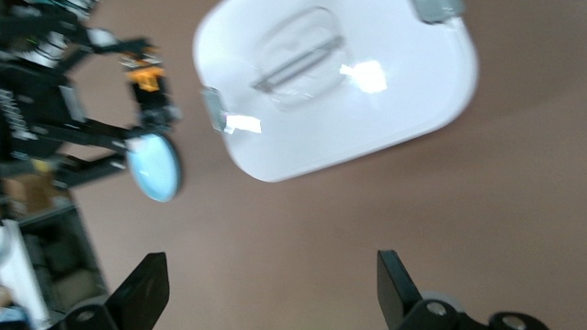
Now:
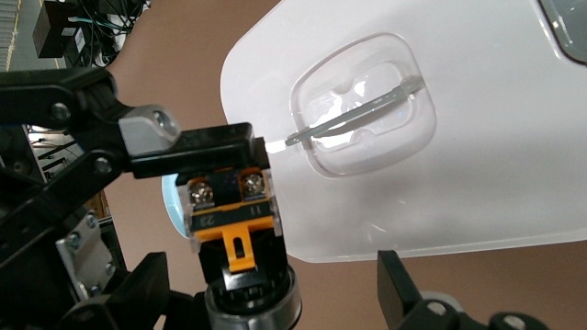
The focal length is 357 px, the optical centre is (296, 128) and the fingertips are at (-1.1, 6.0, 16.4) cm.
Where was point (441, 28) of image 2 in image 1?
[353, 3]
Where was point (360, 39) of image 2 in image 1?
[301, 11]
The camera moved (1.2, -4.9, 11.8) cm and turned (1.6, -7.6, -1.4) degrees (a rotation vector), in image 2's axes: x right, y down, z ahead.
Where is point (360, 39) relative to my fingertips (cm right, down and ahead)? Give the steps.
In image 1: (301, 11)
Lens distortion: small
Without the rotation = (301, 11) rotated by (-1.6, 7.6, 1.4) degrees = (351, 21)
Parallax in y = 21 - 39 = -18 px
Pixels from centre = 21 - 128 = -107 px
Depth = (focal length * move down - pixels from centre * move ahead) / parallax = (357 * (-4.9) - (-107) * 11.8) / (-18) = (-1749.3 - (-1262.6)) / (-18) = -486.7 / (-18) = 27.0 cm
Right of the camera = (x - centre x) * depth / focal length = (360 - 296) * 27.0 / 357 = 4.8 cm
Down from the camera = (y - centre y) * depth / focal length = (39 - 128) * 27.0 / 357 = -6.7 cm
From the fingertips = (right, down, depth) - fingertips = (4.8, -6.7, 27.0) - (-1.1, 6.0, 16.4) = (5.9, -12.7, 10.6) cm
Is that point where the fingertips would close? no
